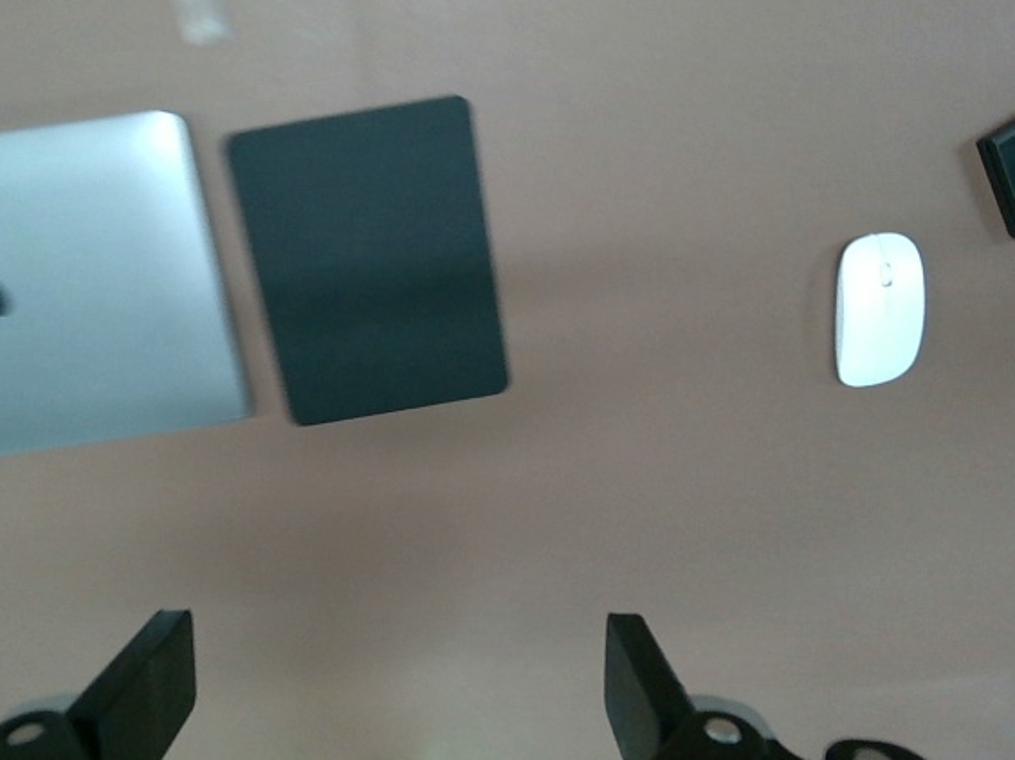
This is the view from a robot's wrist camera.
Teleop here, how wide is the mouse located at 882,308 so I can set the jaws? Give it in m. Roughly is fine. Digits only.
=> 0.06
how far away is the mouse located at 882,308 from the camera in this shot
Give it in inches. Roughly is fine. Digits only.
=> 19
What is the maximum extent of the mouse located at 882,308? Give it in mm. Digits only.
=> 114
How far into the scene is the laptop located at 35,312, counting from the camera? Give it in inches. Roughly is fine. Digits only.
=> 18
